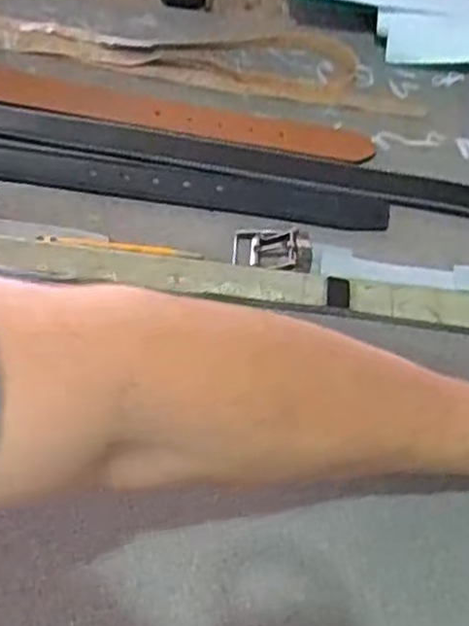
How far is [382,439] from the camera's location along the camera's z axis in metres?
0.298

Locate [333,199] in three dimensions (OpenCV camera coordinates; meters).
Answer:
(0.073, -0.077, 0.555)

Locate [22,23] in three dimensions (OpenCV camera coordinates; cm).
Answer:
(-18.5, -23.3, 62.6)

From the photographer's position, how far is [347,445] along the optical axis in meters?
0.287

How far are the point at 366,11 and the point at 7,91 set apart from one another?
31.0 centimetres

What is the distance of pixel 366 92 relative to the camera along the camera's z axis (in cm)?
63.0

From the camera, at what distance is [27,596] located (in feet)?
1.060

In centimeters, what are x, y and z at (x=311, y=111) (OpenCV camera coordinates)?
(5.9, -15.3, 61.4)

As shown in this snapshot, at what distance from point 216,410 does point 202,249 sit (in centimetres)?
28.2

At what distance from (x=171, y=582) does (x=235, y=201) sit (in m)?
0.311

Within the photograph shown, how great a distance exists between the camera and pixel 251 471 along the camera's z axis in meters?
0.275

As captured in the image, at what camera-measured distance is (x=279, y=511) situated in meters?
0.368

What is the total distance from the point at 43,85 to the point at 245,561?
0.433 metres

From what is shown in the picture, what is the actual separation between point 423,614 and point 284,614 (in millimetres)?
77

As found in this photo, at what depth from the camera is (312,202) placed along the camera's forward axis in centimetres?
55.0

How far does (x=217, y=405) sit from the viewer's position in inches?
9.62

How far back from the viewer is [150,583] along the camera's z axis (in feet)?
1.099
